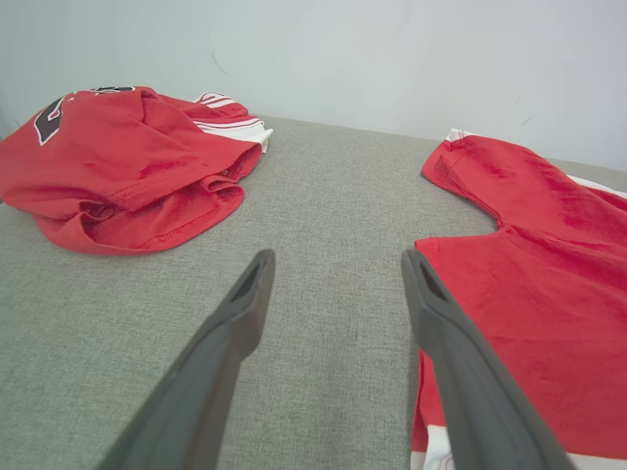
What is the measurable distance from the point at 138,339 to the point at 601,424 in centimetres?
26.6

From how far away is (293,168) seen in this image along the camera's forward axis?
1.033 ft

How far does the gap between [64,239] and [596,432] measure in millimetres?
345

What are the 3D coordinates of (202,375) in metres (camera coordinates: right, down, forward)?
(-0.022, 0.028, 0.066)

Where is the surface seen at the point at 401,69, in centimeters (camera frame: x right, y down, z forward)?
(14.7, -27.6, 51.6)

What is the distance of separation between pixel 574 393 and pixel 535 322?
0.148 ft

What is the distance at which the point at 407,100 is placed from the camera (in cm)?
54.8

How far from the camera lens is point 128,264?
0.731 ft

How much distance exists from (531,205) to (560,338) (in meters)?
0.138

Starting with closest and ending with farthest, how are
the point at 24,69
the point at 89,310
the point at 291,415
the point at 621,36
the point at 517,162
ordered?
the point at 291,415 → the point at 89,310 → the point at 517,162 → the point at 621,36 → the point at 24,69

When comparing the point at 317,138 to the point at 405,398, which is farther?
the point at 317,138

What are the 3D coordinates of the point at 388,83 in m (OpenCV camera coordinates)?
(0.127, -0.259, 0.533)

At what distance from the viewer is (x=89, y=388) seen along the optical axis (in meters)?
0.172

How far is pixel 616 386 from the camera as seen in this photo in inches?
7.04

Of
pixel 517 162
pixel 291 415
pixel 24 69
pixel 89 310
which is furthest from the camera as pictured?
pixel 24 69

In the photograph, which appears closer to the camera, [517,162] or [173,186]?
[173,186]

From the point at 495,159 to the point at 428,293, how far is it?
311 millimetres

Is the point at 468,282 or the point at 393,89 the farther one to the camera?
the point at 393,89

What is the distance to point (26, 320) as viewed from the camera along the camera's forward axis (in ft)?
0.640

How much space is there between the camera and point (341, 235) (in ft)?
0.815

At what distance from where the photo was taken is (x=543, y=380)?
17.9 cm

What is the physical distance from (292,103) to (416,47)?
22.7 centimetres

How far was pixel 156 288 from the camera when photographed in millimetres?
210
